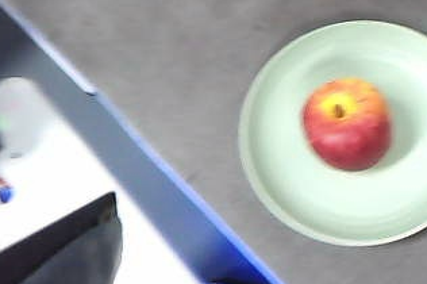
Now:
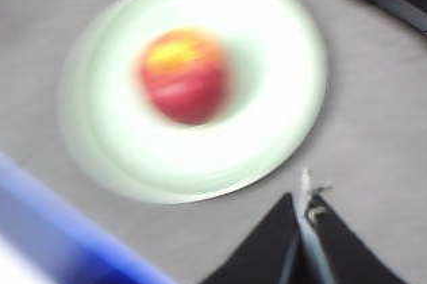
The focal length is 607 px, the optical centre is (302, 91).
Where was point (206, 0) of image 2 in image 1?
[370, 48]
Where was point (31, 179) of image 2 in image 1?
[193, 199]
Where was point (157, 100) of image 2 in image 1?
[319, 145]
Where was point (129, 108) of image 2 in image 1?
[287, 145]
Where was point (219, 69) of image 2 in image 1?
[381, 123]
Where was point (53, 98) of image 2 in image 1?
[219, 125]
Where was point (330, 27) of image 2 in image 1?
out of view
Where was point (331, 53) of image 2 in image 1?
out of view
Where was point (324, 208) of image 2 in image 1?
on the gripper
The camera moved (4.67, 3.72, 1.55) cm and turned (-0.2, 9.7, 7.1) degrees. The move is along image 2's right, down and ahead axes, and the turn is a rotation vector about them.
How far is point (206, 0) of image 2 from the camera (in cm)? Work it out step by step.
Same point in image 1: (370, 48)
Lens distortion: small
With the camera's turn undone = (370, 48) rotated by (0.2, -9.7, -7.1) degrees = (261, 44)
Parallax in x = 261 - 206 = 55 px
Pixels from centre = 261 - 302 = -41 px
Depth = (focal length * move right - pixels from centre * move ahead) / parallax = (607 * 4.67 - (-41) * 1.55) / 55 = (2834.69 - (-63.55)) / 55 = 2898.24 / 55 = 52.7 cm
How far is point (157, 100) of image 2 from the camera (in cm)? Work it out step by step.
Same point in image 1: (319, 145)
Lens distortion: small
With the camera's turn undone = (319, 145) rotated by (0.2, -9.7, -7.1) degrees = (222, 147)
Parallax in x = 222 - 157 = 65 px
Pixels from centre = 222 - 302 = -80 px
Depth = (focal length * move right - pixels from centre * move ahead) / parallax = (607 * 4.67 - (-80) * 1.55) / 65 = (2834.69 - (-124)) / 65 = 2958.69 / 65 = 45.5 cm
